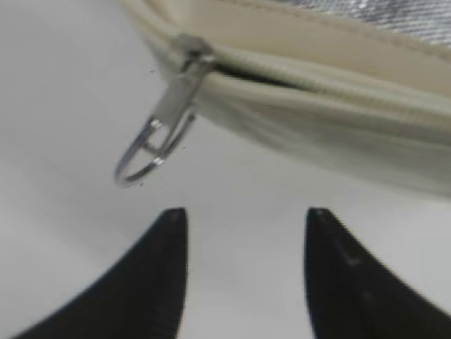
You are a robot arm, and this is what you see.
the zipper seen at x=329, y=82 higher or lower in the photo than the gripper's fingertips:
higher
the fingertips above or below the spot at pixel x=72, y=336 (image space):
above
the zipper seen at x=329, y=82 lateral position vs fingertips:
right: 0.02 metres
